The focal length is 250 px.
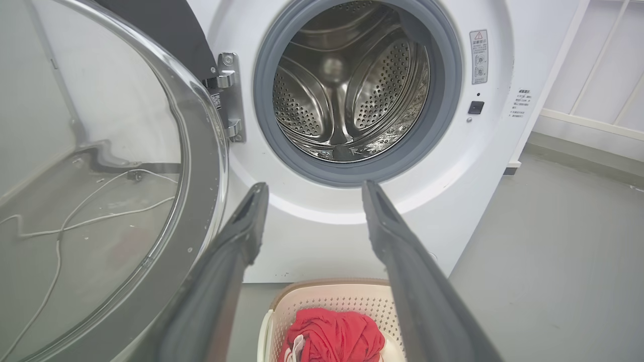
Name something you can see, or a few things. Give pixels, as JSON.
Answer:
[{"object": "door", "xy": [101, 191]}]

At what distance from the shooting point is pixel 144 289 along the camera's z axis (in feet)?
0.92

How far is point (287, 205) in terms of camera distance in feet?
1.67

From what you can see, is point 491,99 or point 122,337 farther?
point 491,99

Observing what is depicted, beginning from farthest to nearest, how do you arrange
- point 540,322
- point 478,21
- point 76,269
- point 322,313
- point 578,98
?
point 578,98, point 540,322, point 322,313, point 478,21, point 76,269

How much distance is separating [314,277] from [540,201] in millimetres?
1063

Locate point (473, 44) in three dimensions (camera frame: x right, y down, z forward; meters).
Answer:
(0.236, -0.201, 0.377)

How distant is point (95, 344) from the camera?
0.23 meters

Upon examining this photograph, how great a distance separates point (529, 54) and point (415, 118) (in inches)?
7.74

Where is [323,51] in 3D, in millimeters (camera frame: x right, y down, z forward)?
(7, -356, 720)

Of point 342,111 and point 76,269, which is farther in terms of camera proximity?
point 342,111

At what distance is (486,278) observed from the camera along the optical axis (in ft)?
2.33

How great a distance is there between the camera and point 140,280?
27.7 cm

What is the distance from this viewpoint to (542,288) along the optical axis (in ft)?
2.22

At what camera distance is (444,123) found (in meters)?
0.44

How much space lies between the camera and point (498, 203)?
1.02 meters

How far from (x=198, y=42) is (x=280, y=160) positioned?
0.23m

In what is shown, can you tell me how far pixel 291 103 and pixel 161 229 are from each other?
0.57 metres
